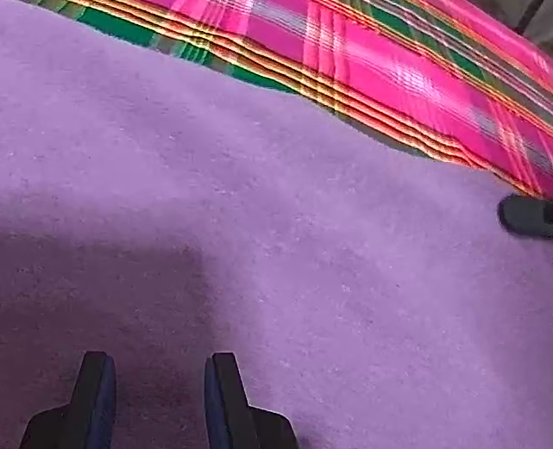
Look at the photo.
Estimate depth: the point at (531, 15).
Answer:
1.64 m
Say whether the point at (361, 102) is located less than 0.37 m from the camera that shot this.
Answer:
yes
